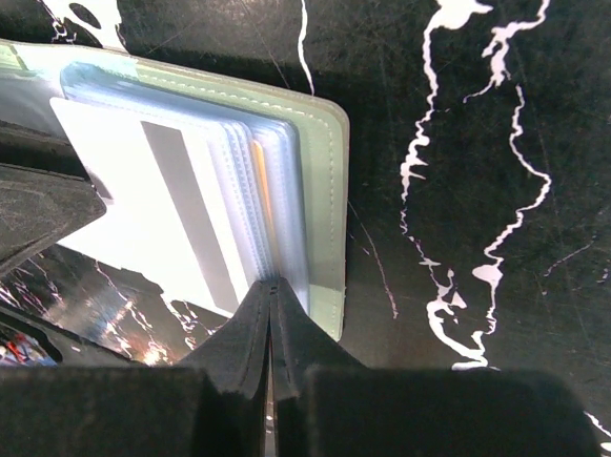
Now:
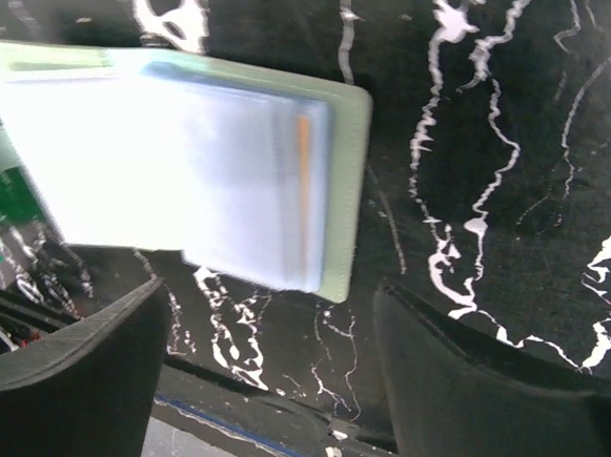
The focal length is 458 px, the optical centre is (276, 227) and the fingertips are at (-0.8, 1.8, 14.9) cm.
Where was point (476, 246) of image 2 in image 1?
[488, 297]
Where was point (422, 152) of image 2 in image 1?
[412, 180]
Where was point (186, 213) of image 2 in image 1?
[139, 239]
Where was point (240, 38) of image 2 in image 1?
[165, 25]
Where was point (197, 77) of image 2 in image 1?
[125, 84]
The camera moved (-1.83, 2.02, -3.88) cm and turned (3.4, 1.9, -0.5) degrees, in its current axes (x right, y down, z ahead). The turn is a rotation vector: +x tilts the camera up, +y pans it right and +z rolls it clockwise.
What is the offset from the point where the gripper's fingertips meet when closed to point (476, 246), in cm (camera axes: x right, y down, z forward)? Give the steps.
Match in image 1: (488, 297)
Lens distortion: small
Corrected for the turn = (488, 297) rotated by (-3.4, -1.9, 0.5) degrees = (471, 326)
Disparity in y = 326 - 246 = 80 px
Pixels from centre = 326 - 227 = 99 px
Depth = (focal length * move down - pixels from centre * move ahead) / disparity = (458 * 2.02 - 99 * (-3.88)) / 80 = (925.16 - (-384.12)) / 80 = 1309.28 / 80 = 16.4 cm
Right of the camera = (x - centre x) * depth / focal length = (476 - 276) * 16.4 / 458 = 7.2 cm
Down from the camera = (y - centre y) * depth / focal length = (246 - 227) * 16.4 / 458 = 0.7 cm
From the fingertips = (right, down, depth) - fingertips = (7.2, 0.7, 16.4) - (-0.8, 1.8, 14.9) = (8.0, -1.1, 1.5) cm
If I closed now, would that point be between the fingertips? no
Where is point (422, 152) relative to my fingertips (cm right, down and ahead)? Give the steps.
Match in image 1: (412, 180)
Lens distortion: small
Corrected for the turn = (412, 180) rotated by (-3.4, -1.9, 0.5) degrees = (395, 209)
Disparity in y = 209 - 152 = 57 px
Pixels from centre = 209 - 227 = -18 px
Depth = (focal length * move down - pixels from centre * move ahead) / disparity = (458 * 2.02 - (-18) * (-3.88)) / 57 = (925.16 - 69.84) / 57 = 855.32 / 57 = 15.0 cm
Right of the camera = (x - centre x) * depth / focal length = (422 - 276) * 15.0 / 458 = 4.8 cm
Down from the camera = (y - centre y) * depth / focal length = (152 - 227) * 15.0 / 458 = -2.5 cm
From the fingertips = (right, down, depth) - fingertips = (4.8, -2.5, 15.0) - (-0.8, 1.8, 14.9) = (5.6, -4.3, 0.1) cm
If I closed now, would that point be between the fingertips? no
